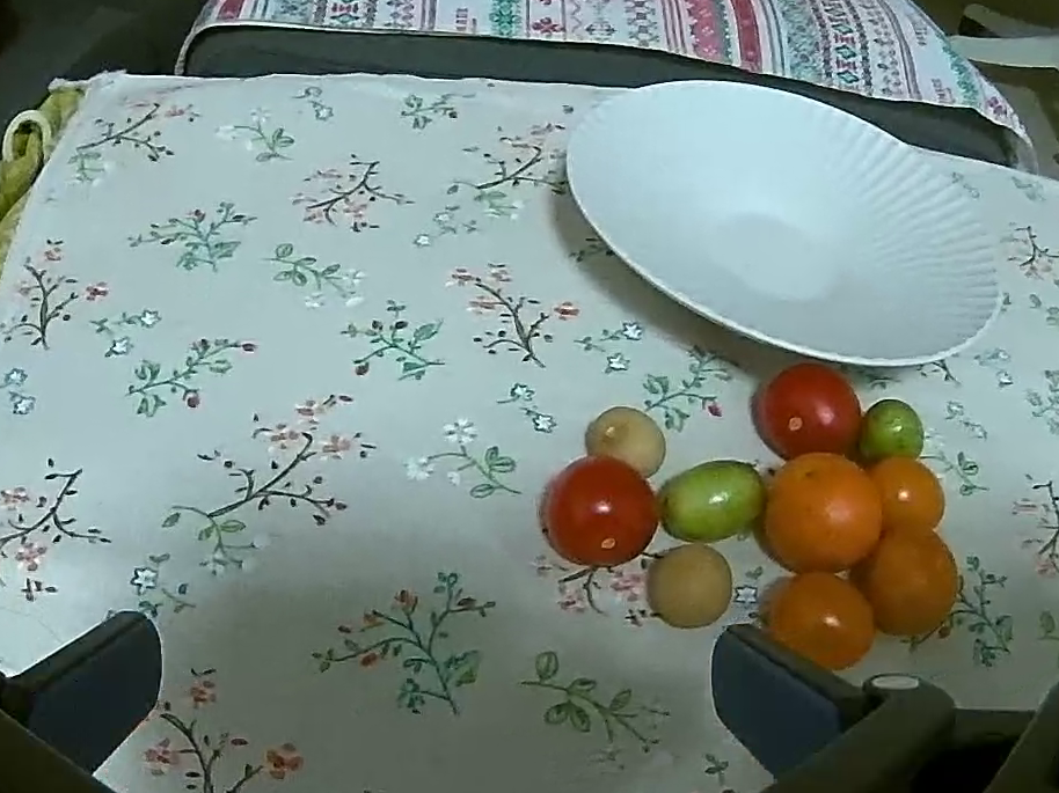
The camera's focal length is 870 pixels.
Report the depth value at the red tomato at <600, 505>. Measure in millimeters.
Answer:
271 millimetres
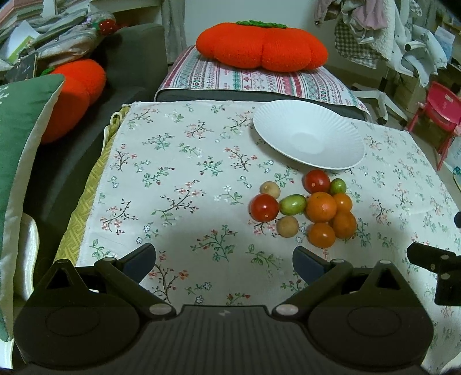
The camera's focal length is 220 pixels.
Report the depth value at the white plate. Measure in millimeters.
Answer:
390 millimetres
